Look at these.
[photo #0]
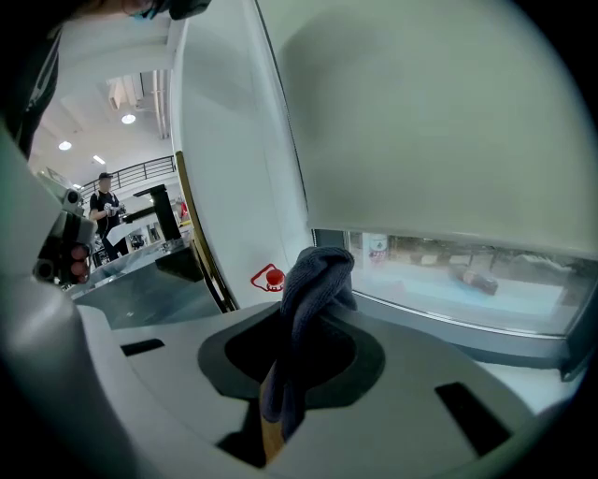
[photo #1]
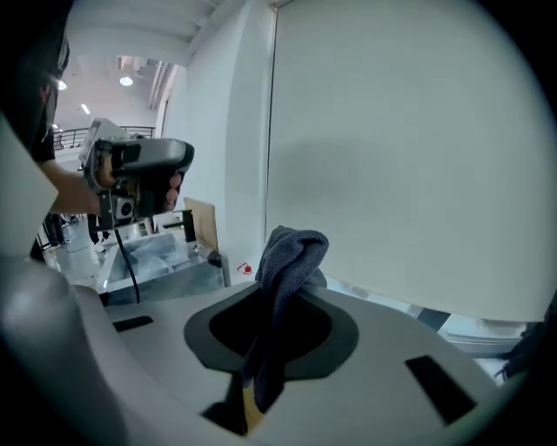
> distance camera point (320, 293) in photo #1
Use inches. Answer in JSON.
{"result_in": 3.1}
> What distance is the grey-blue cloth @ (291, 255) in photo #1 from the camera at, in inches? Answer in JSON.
{"result_in": 3.7}
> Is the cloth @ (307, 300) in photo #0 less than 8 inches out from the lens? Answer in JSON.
{"result": true}
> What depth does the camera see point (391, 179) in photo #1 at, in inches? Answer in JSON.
{"result_in": 12.5}
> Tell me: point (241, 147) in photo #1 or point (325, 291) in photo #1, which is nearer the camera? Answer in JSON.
{"result": "point (325, 291) in photo #1"}
